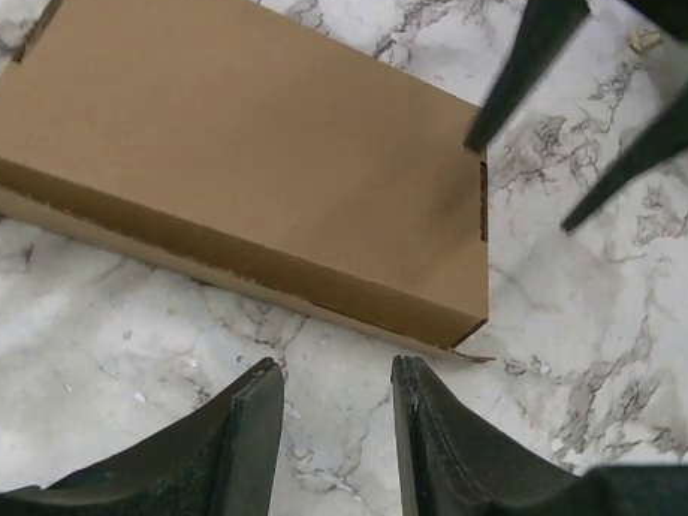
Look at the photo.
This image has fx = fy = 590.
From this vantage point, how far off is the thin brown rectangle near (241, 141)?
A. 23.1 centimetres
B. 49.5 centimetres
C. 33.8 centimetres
A

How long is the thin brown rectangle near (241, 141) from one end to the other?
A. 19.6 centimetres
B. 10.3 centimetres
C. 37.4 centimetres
A

